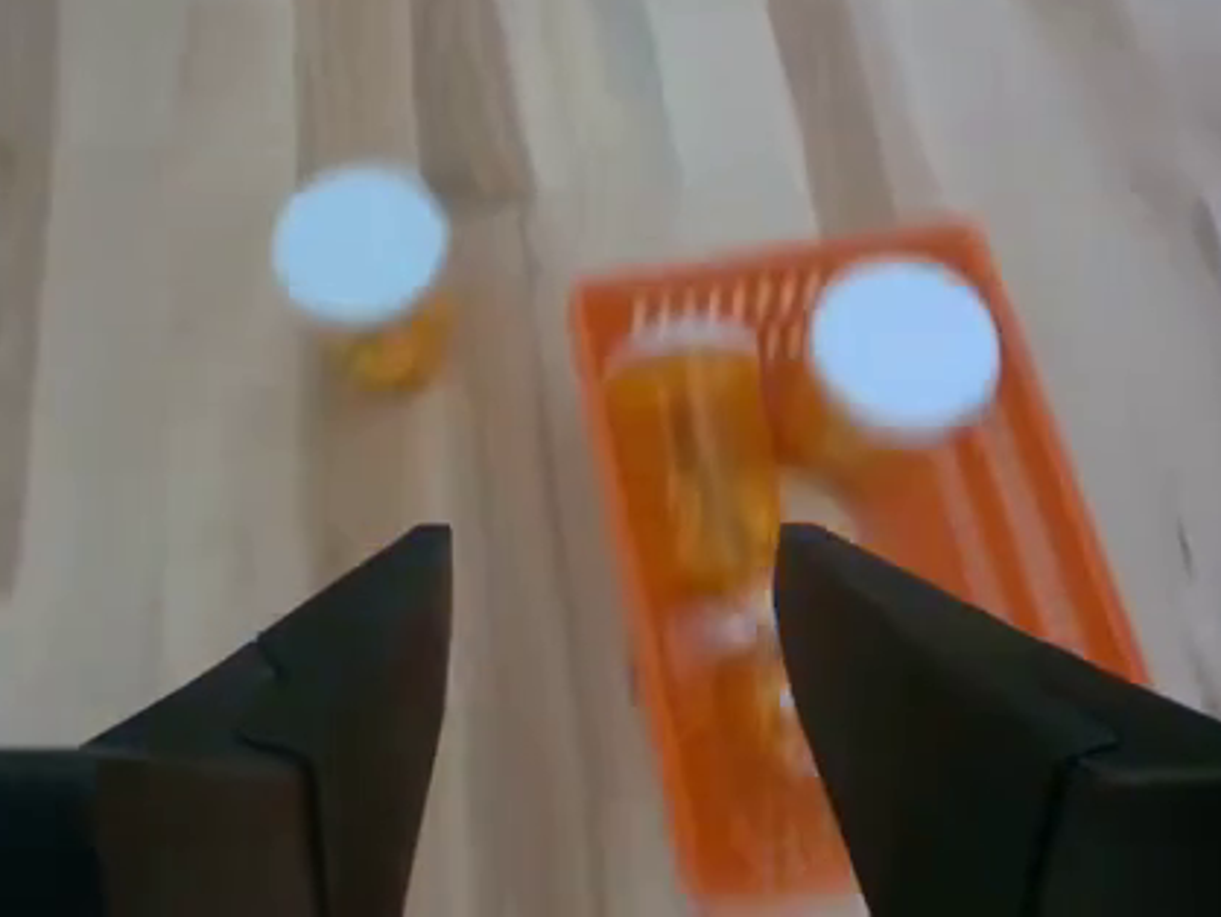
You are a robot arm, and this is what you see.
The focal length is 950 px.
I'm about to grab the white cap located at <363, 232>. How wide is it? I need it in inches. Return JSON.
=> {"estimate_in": 1.8}
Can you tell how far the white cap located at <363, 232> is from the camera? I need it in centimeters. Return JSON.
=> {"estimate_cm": 24.6}
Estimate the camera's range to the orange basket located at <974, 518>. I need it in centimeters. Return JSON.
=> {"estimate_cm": 25.8}
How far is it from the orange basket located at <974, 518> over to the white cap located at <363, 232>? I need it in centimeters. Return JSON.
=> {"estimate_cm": 18.2}
